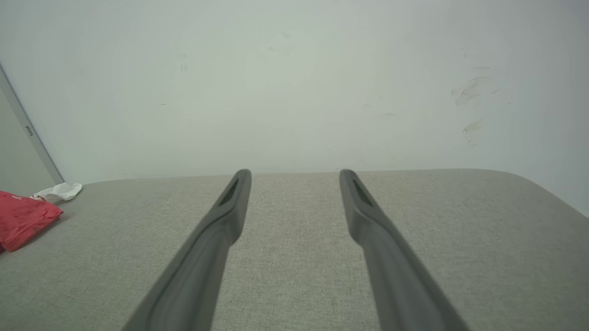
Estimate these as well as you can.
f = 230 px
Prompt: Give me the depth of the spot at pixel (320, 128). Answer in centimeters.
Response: 62.4 centimeters.

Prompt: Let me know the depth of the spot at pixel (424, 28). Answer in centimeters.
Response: 49.1 centimeters.

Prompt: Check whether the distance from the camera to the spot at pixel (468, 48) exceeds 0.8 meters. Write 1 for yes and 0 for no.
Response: 0

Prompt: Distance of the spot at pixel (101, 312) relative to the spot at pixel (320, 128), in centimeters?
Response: 54.8 centimeters.

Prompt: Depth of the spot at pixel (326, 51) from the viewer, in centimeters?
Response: 54.3 centimeters.

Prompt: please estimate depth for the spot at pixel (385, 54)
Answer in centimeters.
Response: 52.5 centimeters.

